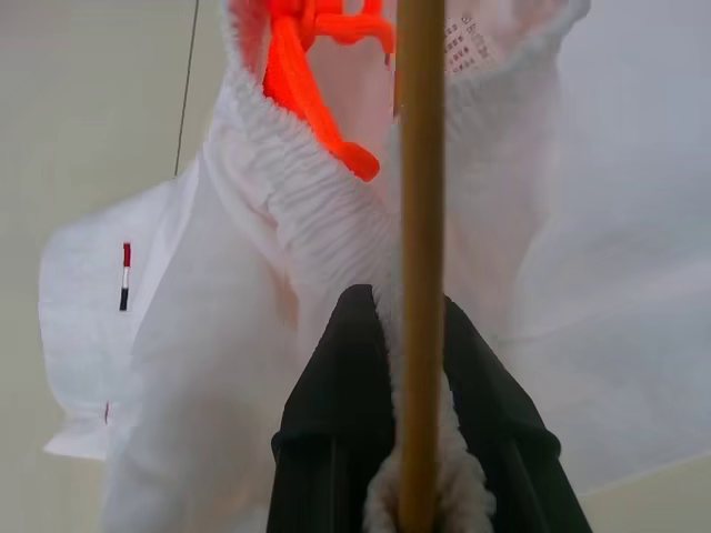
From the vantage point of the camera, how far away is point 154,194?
252 mm

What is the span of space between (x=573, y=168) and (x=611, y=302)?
0.05 m

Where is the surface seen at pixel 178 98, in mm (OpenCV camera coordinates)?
(-105, -103, 261)

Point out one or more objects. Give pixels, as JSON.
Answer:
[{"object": "yellow-orange wire hanger", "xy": [422, 255]}]

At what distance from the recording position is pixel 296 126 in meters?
0.10

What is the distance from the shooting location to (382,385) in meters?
0.06

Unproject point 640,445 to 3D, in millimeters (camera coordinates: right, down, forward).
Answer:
(99, 61, 149)

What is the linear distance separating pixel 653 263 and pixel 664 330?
0.02 m

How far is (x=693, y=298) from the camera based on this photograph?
14.9 cm

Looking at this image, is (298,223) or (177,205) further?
(177,205)

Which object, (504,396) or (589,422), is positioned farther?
(589,422)

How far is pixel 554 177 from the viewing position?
0.515ft

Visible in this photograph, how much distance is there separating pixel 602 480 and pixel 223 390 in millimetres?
152

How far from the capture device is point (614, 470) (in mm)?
150

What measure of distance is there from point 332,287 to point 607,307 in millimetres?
114

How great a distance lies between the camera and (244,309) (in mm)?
190

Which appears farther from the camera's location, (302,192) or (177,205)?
(177,205)

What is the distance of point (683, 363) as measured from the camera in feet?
0.49
